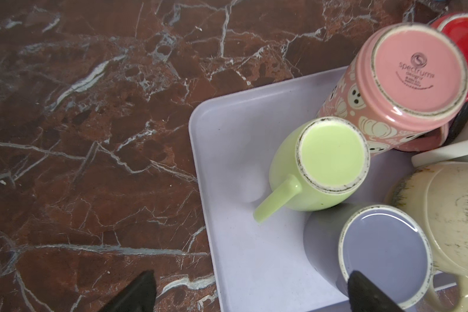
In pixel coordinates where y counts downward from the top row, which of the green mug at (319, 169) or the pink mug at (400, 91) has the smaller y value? The pink mug.
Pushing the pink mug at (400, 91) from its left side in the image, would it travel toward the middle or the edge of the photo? The edge.
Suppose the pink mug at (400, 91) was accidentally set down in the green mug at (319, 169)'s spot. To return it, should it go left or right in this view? Right.
